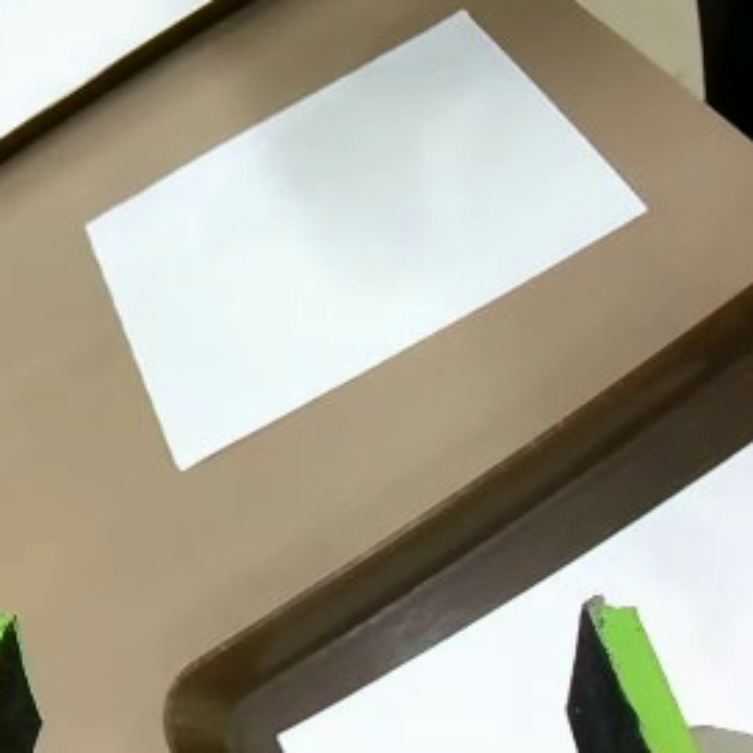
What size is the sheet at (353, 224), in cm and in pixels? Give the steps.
Real size ≈ 29.4 cm
Opposite edges: (133, 347), (556, 112)
Size in pixels = √((556 − 133)² + (347 − 112)²) = 484 px
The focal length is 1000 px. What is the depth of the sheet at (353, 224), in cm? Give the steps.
Distance from the camera = focal length × real size ÷ size in pixels = 1000 × 29.4 ÷ 484 = 60.7 cm
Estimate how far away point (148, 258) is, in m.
0.63
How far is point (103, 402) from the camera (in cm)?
58.2
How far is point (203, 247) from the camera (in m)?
0.62
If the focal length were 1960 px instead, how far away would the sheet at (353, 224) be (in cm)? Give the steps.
Distance from the camera = focal length × real size ÷ size in pixels = 1960 × 29.4 ÷ 484 = 119.1 cm
